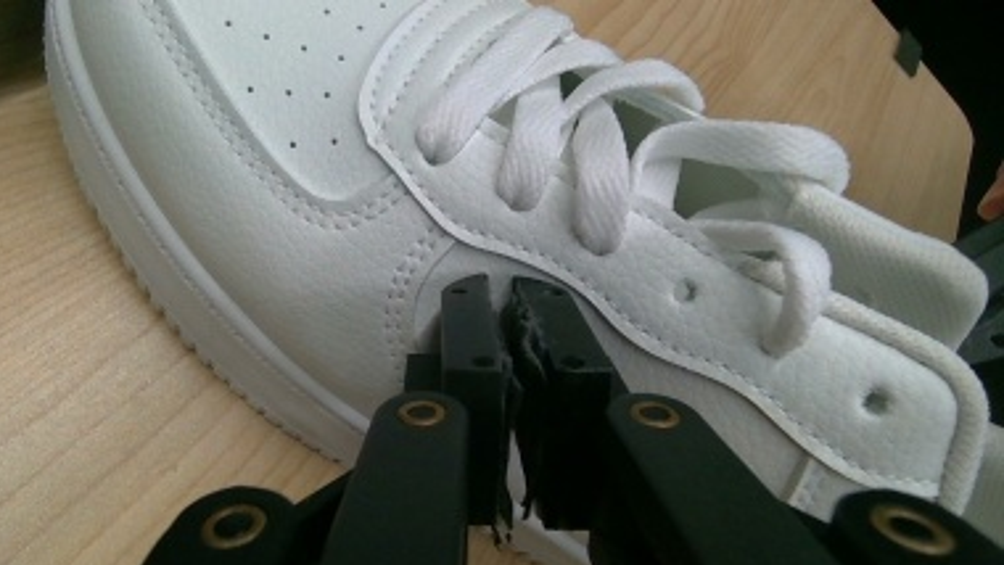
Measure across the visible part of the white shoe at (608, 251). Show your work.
Physical size ≈ 16.2 cm
Edges: (88, 190), (983, 295)
Size in the image = √((983 − 88)² + (295 − 190)²) = 901 px
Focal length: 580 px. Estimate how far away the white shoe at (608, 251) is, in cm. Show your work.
Depth = focal length × physical size ÷ size in the image = 580 × 16.2 ÷ 901 = 10.4 cm
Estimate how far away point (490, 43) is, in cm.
11.0
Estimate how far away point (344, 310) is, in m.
0.105
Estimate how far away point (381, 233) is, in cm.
10.1
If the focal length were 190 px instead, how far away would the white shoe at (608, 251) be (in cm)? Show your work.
Depth = focal length × physical size ÷ size in the image = 190 × 16.2 ÷ 901 = 3.4 cm
